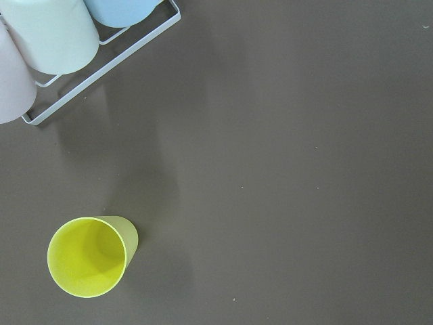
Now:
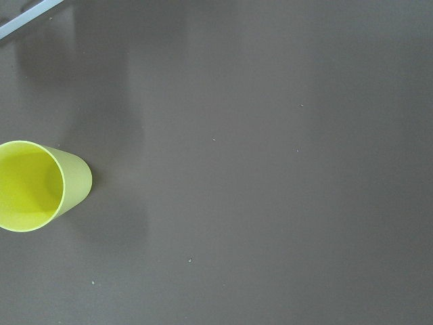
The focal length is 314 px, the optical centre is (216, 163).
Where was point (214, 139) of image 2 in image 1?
[242, 186]
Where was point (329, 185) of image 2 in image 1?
[350, 215]
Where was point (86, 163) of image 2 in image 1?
[131, 222]
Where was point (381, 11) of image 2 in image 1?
[374, 56]
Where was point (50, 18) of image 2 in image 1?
[85, 98]
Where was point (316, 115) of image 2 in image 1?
[330, 154]
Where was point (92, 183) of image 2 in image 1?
[138, 240]
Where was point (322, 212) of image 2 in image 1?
[347, 241]
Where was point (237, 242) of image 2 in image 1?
[274, 277]
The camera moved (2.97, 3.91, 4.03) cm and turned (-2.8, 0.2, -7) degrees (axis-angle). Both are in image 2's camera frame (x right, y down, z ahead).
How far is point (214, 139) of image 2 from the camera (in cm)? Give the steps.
Same point in image 1: (242, 186)
Lens distortion: small
Corrected for the turn = (242, 186) rotated by (2.8, -0.2, 7) degrees = (239, 174)
Shift in y = 174 - 139 = 35 px
Pixels from centre = 174 - 163 = 11 px
Depth = (focal length * move down - pixels from centre * move ahead) / shift = (314 * 3.91 - 11 * 4.03) / 35 = (1227.74 - 44.33) / 35 = 1183.41 / 35 = 33.8 cm
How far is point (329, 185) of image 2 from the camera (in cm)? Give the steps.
Same point in image 1: (350, 215)
Lens distortion: small
Corrected for the turn = (350, 215) rotated by (2.8, -0.2, 7) degrees = (341, 215)
Shift in y = 215 - 185 = 30 px
Pixels from centre = 215 - 163 = 52 px
Depth = (focal length * move down - pixels from centre * move ahead) / shift = (314 * 3.91 - 52 * 4.03) / 30 = (1227.74 - 209.56) / 30 = 1018.18 / 30 = 33.9 cm
